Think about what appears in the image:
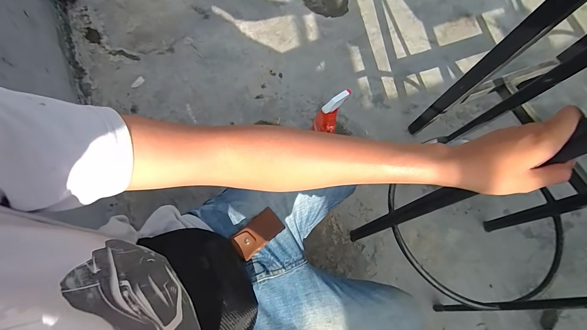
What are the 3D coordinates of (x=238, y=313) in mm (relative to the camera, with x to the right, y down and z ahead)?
(-84, 225, 424)

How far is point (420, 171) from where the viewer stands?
11.85 inches

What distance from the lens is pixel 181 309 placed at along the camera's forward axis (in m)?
0.324

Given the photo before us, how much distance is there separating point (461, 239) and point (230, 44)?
3.546ft

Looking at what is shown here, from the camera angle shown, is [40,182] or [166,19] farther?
[166,19]

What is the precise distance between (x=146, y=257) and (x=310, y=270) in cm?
30.3

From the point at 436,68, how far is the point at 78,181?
4.031ft

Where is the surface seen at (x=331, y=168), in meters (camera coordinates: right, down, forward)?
(0.042, 0.004, 0.306)

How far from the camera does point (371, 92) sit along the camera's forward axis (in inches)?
41.92

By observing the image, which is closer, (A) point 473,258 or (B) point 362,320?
(B) point 362,320

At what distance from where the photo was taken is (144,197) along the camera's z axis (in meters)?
0.852

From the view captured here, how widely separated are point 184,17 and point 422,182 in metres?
1.214

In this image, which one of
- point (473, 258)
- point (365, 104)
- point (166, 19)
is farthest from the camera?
point (166, 19)

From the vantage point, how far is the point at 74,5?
111.7 cm

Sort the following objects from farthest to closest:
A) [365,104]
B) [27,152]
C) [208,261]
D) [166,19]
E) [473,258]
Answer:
1. [166,19]
2. [365,104]
3. [473,258]
4. [208,261]
5. [27,152]

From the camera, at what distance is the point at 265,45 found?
1.131 m

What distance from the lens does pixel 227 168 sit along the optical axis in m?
0.292

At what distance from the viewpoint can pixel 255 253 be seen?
20.29 inches

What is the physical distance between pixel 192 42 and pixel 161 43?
0.119 meters

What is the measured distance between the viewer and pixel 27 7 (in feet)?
2.750

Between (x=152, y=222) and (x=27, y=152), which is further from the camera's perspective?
(x=152, y=222)

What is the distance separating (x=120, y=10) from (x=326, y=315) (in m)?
1.347

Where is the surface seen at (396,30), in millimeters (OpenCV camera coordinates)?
(431, -567, 1174)
